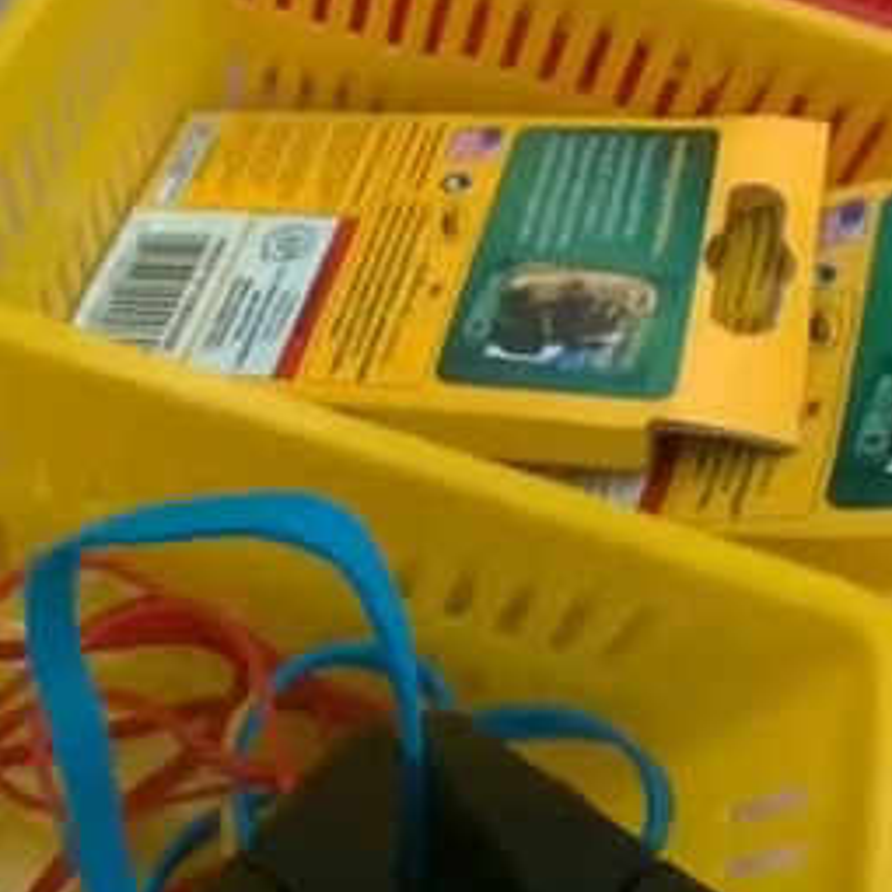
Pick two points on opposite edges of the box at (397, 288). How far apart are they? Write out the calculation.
True size ≈ 11.5 cm
Edges: (89, 284), (803, 295)
Size in the image = √((803 - 89)² + (295 - 284)²) = 714 px
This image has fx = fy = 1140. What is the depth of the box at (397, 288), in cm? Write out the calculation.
Distance = focal length · true size / size in the image = 1140 · 11.5 / 714 = 18.4 cm
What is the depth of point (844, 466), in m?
0.143
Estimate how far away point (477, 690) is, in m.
0.158
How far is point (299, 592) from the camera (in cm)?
15.3
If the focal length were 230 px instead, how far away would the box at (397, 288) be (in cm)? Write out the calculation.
Distance = focal length · true size / size in the image = 230 · 11.5 / 714 = 3.7 cm
